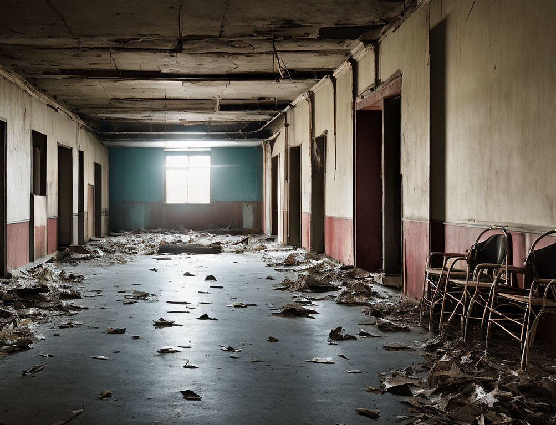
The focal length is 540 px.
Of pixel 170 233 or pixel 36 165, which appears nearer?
pixel 36 165

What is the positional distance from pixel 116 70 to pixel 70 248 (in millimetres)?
4538

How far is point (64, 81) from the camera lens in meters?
9.90

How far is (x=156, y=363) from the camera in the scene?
3.75 meters

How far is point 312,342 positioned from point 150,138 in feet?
44.1

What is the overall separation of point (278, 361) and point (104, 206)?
15.6m

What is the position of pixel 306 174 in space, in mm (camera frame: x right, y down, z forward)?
(602, -814, 11606)

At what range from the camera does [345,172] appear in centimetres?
874

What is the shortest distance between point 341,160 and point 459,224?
3.99 meters

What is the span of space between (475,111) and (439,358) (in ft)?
7.39

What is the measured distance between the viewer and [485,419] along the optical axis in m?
2.69

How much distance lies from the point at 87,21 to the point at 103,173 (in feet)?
40.2

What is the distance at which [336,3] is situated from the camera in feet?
19.8

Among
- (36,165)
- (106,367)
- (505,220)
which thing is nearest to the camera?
(106,367)

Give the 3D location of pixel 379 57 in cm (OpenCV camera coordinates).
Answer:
(135, -206, 724)

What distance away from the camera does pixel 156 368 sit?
3.63 m

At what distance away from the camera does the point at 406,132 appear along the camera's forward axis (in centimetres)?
642

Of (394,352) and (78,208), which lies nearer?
(394,352)

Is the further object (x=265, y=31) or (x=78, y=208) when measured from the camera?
(x=78, y=208)

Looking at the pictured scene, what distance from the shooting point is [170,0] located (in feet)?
19.2

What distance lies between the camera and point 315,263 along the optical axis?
9.54 m

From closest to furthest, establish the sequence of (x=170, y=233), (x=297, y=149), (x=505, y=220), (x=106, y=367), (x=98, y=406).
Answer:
(x=98, y=406)
(x=106, y=367)
(x=505, y=220)
(x=297, y=149)
(x=170, y=233)

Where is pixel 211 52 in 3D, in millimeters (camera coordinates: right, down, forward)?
(-988, -2371, 8089)
